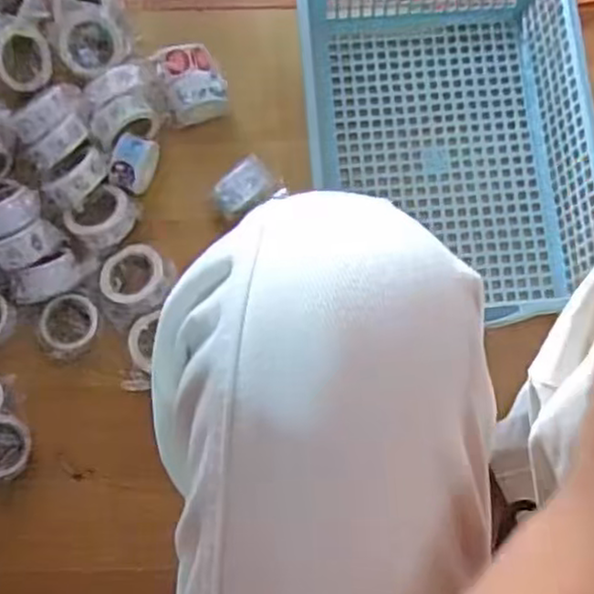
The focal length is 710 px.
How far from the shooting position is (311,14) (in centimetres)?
65.0

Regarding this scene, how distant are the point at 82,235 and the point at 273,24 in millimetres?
296

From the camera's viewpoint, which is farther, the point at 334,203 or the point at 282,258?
the point at 334,203

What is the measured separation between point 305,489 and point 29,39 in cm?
62.5

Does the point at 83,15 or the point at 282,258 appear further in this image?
the point at 83,15

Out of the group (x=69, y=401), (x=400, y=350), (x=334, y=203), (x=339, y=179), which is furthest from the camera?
(x=339, y=179)

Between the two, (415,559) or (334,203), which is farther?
(334,203)

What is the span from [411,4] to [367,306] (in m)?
0.587

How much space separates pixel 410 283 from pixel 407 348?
2.1 cm

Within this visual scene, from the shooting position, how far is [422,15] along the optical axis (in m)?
0.743

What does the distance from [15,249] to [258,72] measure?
29.8cm

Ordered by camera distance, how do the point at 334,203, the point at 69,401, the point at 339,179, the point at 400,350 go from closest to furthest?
the point at 400,350, the point at 334,203, the point at 69,401, the point at 339,179

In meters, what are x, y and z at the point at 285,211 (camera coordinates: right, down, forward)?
(-0.004, -0.032, 0.270)

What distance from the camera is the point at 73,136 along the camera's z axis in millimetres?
660

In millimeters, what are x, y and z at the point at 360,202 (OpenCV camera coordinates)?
(25, -37, 280)

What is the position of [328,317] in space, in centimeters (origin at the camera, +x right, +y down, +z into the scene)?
(1.0, 0.6, 22.6)

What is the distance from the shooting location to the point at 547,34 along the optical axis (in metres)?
0.689

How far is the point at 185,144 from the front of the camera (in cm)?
72.2

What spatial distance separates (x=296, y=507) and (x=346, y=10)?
0.608m

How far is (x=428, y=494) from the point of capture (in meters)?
0.243

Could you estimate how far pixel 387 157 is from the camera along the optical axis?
0.713 m

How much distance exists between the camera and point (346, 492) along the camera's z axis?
23.3 cm

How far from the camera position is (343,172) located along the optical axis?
70.7 cm
